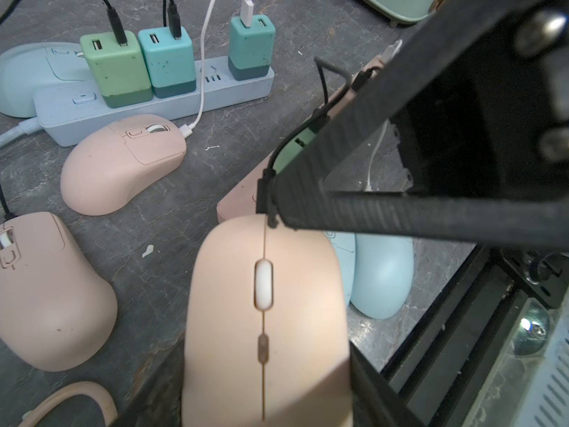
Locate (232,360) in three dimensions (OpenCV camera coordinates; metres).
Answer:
(-0.017, 0.044, 0.075)

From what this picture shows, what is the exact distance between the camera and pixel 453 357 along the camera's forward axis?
223 mm

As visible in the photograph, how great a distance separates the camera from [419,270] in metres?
0.254

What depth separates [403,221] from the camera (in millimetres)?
66

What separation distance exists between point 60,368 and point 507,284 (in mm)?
398

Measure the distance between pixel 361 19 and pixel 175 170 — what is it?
1.360 ft

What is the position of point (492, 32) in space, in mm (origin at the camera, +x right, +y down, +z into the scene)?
(46, -38, 58)

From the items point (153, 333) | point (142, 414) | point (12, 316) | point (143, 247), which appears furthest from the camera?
point (143, 247)

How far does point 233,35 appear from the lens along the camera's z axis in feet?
0.737

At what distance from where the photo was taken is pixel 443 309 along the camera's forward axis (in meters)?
0.242

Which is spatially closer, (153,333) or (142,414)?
(142,414)

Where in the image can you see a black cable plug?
(264,196)

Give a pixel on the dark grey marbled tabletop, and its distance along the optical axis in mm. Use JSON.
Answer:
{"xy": [161, 206], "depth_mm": 209}

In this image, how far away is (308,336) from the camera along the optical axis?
0.257 feet

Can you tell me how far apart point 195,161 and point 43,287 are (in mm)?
150

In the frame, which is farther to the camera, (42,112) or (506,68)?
(42,112)

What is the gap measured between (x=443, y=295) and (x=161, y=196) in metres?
0.290

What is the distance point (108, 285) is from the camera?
16.8 cm

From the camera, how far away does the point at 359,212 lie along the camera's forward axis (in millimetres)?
69
